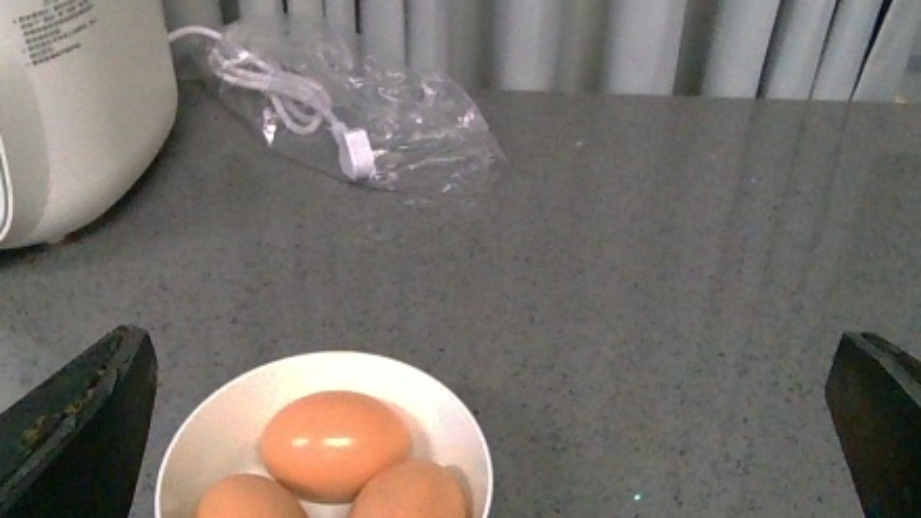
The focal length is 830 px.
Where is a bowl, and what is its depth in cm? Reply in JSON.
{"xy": [216, 439], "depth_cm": 32.1}
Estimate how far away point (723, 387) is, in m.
0.397
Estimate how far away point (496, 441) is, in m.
0.366
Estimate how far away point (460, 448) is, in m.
0.319
